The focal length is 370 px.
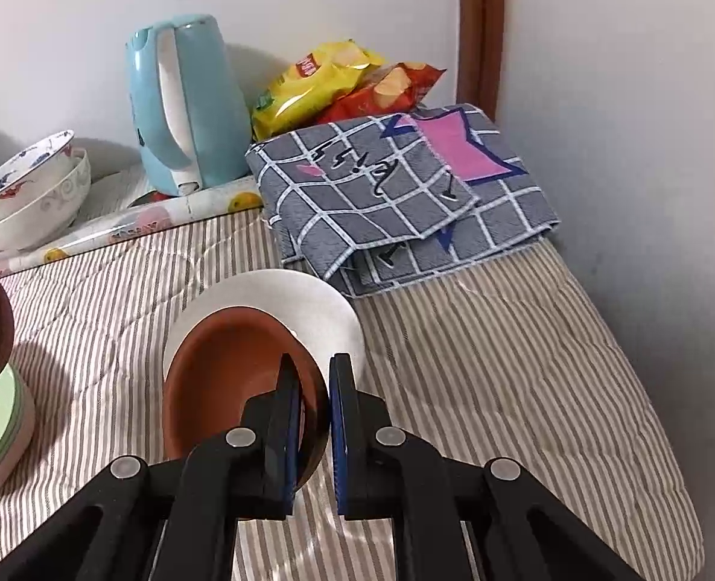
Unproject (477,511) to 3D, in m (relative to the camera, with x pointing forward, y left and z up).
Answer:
(0.069, -0.028, -0.048)

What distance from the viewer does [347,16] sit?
0.42 metres

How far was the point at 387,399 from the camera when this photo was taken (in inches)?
9.83

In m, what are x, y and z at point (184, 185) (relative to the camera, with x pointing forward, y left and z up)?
(0.364, 0.187, 0.114)

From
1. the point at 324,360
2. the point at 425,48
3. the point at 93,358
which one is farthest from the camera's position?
the point at 425,48

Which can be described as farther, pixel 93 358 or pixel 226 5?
pixel 226 5

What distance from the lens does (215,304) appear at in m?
0.24

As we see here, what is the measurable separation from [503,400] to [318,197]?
8.41 inches

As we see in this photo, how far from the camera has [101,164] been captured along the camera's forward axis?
453mm

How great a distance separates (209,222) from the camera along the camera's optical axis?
14.64 inches

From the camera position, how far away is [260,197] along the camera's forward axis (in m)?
0.37

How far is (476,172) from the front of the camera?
13.62 inches

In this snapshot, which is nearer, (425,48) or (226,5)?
(226,5)

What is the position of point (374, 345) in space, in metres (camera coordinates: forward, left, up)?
(0.278, -0.013, -0.041)

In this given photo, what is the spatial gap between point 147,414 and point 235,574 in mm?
135

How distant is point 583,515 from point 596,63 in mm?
439

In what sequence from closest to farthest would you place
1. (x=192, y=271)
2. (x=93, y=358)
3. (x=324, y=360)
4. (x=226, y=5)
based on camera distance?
(x=324, y=360) < (x=93, y=358) < (x=192, y=271) < (x=226, y=5)

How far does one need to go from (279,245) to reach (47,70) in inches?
17.43

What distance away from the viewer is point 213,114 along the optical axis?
0.34 meters

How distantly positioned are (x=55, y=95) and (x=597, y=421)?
0.73 metres

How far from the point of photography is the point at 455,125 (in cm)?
36.0

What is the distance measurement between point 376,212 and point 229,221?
6.35 inches

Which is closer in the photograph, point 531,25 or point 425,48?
point 531,25
